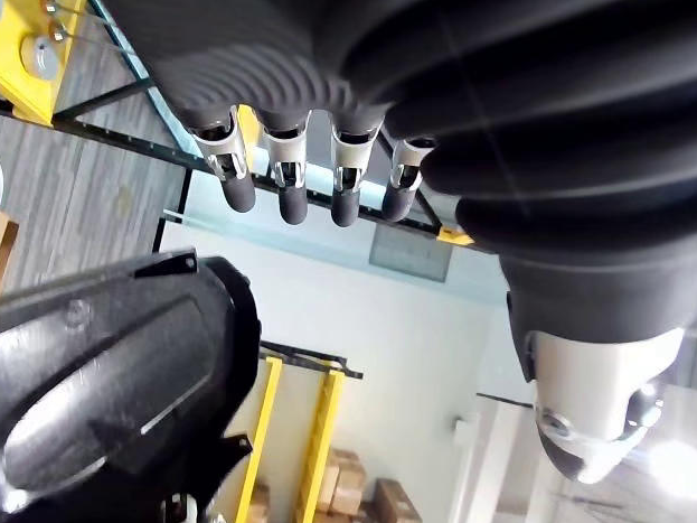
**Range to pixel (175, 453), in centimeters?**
About 22.0 cm

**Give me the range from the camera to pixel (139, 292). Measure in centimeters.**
About 21.4 cm

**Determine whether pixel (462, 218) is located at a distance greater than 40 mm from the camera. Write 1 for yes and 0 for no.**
1

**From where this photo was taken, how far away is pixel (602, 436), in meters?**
About 0.102 m

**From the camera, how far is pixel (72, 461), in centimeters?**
About 17.3 cm

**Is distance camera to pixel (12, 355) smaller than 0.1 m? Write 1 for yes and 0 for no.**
0

